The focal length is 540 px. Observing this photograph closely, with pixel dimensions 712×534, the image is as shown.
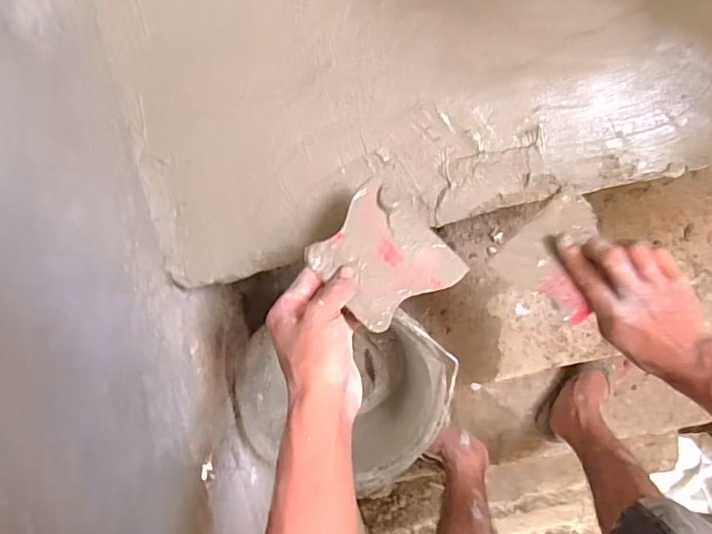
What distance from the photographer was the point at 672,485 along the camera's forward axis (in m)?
2.310

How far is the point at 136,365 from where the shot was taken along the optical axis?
0.497 metres

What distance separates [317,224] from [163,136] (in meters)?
0.181

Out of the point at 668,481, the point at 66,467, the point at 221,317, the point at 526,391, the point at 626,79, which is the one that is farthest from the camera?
the point at 668,481

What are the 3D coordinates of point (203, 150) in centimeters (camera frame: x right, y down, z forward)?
(-15.8, -12.2, 57.2)

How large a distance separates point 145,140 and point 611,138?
19.04 inches

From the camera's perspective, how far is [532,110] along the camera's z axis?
1.807ft

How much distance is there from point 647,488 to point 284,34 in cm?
79.5

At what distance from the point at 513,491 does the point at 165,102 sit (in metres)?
1.230

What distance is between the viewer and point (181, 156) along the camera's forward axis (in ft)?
1.881

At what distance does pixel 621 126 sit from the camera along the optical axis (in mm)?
548

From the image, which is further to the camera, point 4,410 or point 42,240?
point 42,240

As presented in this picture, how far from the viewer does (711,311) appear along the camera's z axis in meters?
0.809

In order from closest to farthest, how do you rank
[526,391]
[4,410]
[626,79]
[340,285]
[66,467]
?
[4,410]
[66,467]
[340,285]
[626,79]
[526,391]

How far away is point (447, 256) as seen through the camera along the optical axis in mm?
500

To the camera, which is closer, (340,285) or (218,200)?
(340,285)

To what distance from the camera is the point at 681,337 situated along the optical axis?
48.8cm

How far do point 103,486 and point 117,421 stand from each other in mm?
52

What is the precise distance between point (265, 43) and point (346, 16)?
0.087 m

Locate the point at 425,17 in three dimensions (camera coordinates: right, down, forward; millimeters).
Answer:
(70, -251, 539)

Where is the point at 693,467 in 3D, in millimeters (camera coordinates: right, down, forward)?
(1443, 854, 2267)

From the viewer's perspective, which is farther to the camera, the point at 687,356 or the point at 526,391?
the point at 526,391

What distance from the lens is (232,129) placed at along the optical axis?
566 millimetres
